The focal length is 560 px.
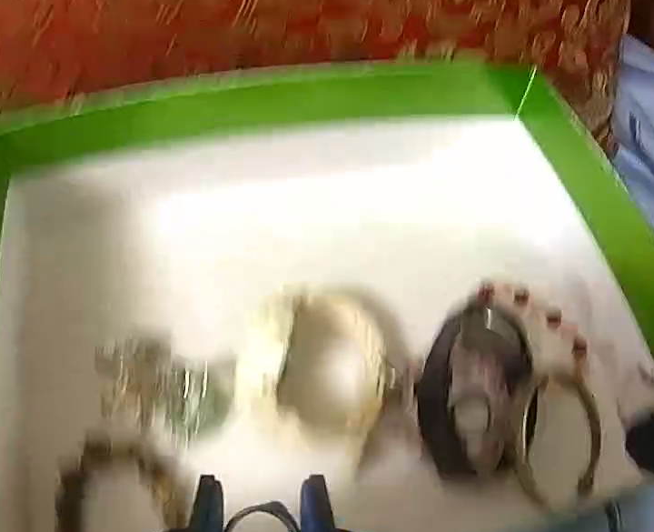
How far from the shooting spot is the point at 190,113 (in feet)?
0.786

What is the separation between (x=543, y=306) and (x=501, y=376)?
0.049 meters

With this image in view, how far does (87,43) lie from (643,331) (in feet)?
0.908

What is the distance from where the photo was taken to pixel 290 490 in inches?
8.02

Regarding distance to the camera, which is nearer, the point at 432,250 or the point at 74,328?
the point at 74,328

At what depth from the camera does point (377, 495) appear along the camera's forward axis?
0.206m

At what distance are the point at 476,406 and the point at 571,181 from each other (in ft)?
0.404

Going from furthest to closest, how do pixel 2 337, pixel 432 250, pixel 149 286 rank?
pixel 432 250
pixel 149 286
pixel 2 337

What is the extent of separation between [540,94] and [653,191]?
13.0 centimetres

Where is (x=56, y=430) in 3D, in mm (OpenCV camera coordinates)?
(-112, 66, 204)

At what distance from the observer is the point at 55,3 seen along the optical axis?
197 millimetres

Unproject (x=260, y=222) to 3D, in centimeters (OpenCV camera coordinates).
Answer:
(-3.3, -2.2, 27.9)

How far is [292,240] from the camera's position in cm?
27.5

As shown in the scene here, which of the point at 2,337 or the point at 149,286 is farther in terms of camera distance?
the point at 149,286

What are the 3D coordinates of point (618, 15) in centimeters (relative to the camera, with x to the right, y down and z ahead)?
(16.5, -14.4, 26.0)

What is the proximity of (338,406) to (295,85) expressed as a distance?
14.2 centimetres

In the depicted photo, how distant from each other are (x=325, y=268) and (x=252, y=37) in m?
0.113

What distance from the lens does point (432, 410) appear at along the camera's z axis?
0.689ft

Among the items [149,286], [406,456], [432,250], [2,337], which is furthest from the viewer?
[432,250]

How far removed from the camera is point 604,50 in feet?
0.892

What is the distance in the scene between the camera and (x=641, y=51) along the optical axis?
1.225ft

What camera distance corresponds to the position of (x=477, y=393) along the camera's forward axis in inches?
9.30

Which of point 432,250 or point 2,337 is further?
point 432,250
